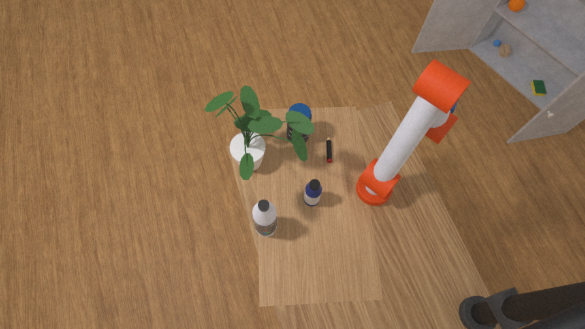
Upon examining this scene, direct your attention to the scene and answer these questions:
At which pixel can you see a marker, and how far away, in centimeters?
(329, 150), 130.3 centimeters

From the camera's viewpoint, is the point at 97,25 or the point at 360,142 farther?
the point at 97,25

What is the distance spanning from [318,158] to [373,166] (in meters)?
0.215

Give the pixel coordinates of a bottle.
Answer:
(313, 192)

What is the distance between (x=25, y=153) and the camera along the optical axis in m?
2.023

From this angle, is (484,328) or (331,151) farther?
(331,151)

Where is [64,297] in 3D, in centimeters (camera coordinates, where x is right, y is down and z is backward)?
(-99.7, 58.2, -174.0)

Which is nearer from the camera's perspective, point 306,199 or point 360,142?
point 306,199

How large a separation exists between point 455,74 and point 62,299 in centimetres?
179.8

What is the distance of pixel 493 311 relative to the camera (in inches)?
37.70

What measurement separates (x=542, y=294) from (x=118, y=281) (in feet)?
5.363

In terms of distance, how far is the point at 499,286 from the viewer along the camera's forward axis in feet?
5.958

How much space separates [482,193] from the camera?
6.581 feet

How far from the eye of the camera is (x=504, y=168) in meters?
2.068

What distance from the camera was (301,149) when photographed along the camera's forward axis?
3.420 ft

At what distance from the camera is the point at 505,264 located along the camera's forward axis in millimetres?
1860

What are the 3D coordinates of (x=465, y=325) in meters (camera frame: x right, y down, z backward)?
(0.477, 0.443, -1.093)

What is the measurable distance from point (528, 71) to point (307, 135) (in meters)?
1.743

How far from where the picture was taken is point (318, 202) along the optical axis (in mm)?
1238
